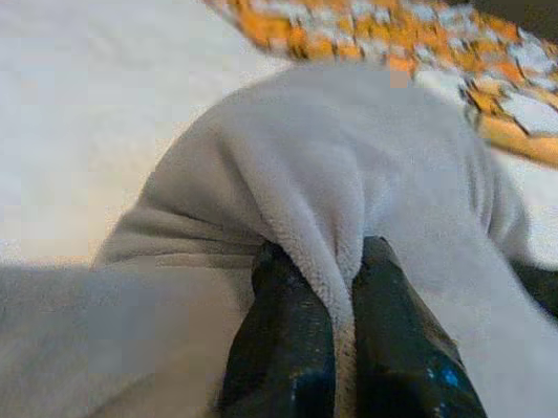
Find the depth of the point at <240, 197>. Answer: 9.9 centimetres.
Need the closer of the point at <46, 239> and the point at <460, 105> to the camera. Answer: The point at <46, 239>.
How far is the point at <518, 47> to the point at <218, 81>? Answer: 85.8 centimetres.
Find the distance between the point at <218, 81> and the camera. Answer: 60.3 centimetres.
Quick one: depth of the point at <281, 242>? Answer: 8.0 centimetres.
